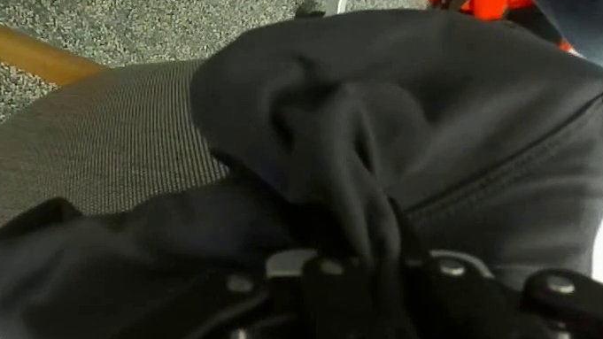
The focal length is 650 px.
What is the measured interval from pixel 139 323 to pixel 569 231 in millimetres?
116

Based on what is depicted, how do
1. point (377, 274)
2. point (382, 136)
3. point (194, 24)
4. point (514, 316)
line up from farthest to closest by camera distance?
point (194, 24) > point (382, 136) > point (377, 274) > point (514, 316)

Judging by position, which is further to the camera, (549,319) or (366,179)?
(366,179)

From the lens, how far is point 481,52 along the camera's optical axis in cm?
18.2

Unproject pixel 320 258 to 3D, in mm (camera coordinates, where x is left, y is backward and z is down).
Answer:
(-4, -133, 18)

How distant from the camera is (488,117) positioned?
17.0 cm

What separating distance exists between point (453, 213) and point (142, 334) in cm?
8.7

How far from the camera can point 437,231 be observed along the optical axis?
0.530 feet

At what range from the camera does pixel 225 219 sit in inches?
6.07

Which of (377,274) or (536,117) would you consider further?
(536,117)

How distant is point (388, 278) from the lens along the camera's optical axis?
0.135m

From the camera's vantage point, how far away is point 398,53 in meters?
0.175

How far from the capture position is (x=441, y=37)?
0.182 meters

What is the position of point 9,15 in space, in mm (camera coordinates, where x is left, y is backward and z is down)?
(377, -800, -199)

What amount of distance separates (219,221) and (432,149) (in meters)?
0.055

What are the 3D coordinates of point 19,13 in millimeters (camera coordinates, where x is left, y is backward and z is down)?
(367, -809, -203)

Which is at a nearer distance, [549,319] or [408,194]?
[549,319]

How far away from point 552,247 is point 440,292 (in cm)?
6.0

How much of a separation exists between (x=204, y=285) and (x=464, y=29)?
0.111m

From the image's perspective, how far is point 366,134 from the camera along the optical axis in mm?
152

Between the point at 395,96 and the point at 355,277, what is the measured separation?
0.178 ft

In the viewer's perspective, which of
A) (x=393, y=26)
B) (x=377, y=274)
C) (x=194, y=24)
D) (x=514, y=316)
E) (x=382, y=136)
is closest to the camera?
(x=514, y=316)

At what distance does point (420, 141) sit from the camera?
0.160 metres
